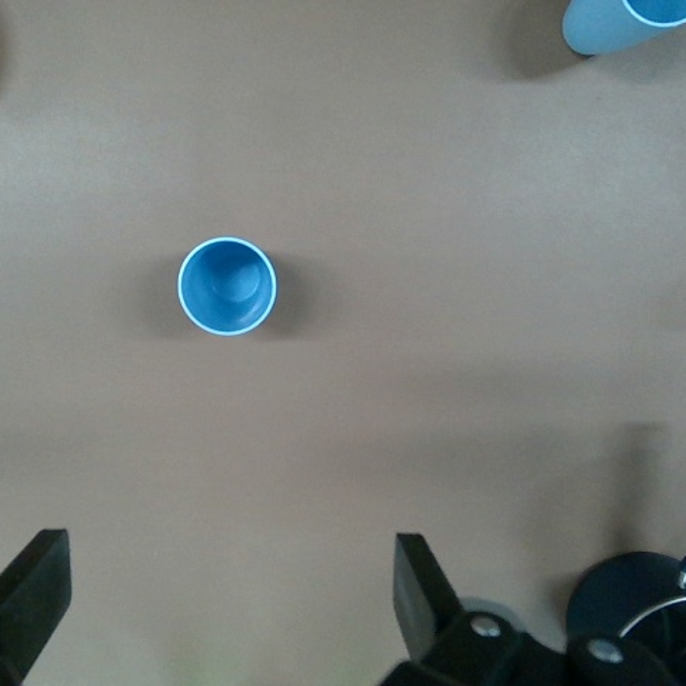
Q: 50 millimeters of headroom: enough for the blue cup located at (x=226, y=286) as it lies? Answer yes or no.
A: No
